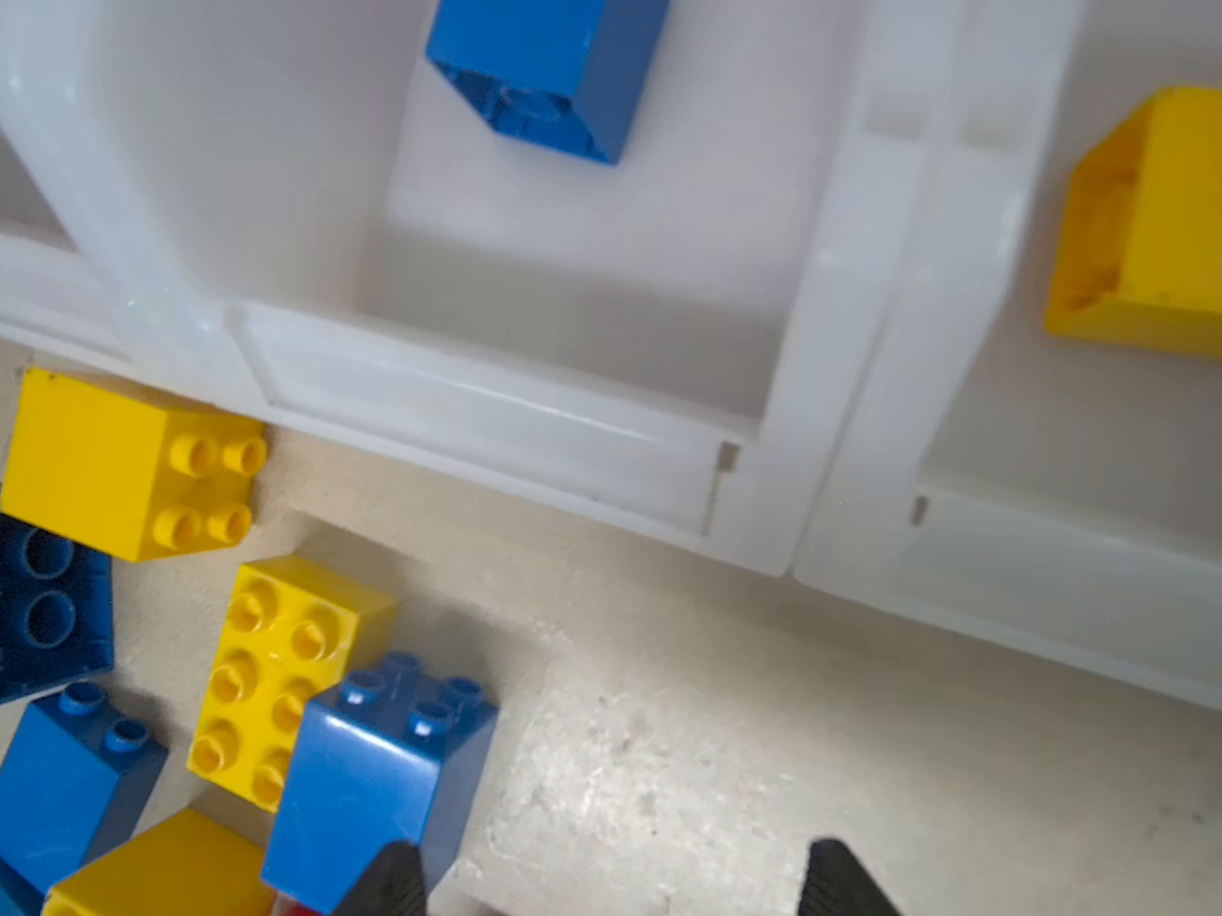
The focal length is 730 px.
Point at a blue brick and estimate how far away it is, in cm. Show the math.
Location: (85, 759)
Opposite edges: (5, 757), (138, 819)
Size in the image = √((138 − 5)² + (819 − 757)²) = 147 px
Physical size ≈ 3.5 cm
Distance from the camera = focal length × physical size / size in the image = 730 × 3.5 / 147 = 17.4 cm
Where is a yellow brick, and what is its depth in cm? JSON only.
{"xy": [128, 469], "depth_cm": 15.6}
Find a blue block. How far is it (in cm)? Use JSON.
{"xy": [14, 585], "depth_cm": 17.4}
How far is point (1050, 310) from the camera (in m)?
0.140
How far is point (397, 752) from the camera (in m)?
0.144
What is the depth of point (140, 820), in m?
0.194
